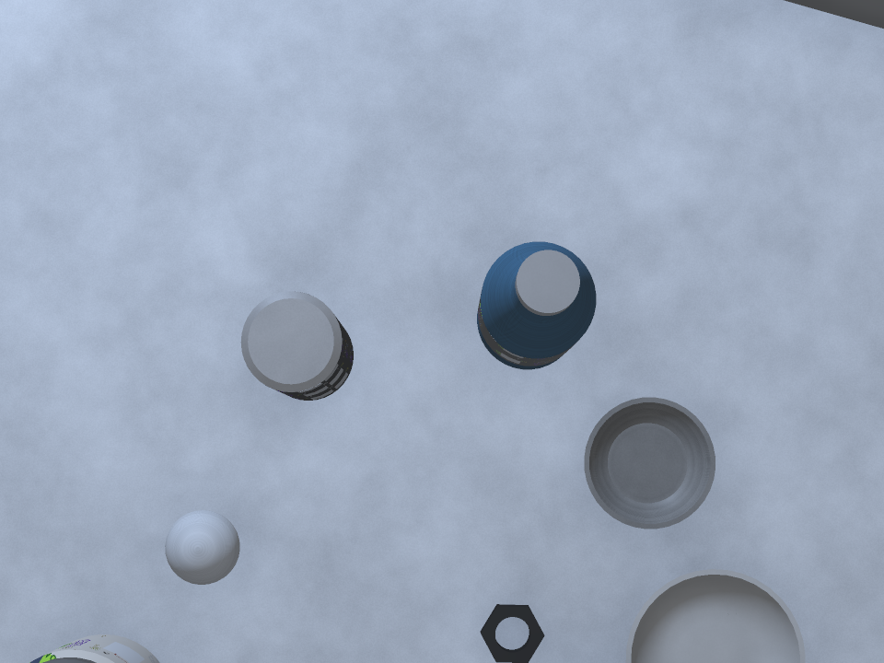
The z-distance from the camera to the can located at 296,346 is 100.0 cm.
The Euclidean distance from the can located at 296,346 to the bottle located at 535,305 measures 15.5 cm.
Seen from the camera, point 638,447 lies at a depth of 112.6 cm.
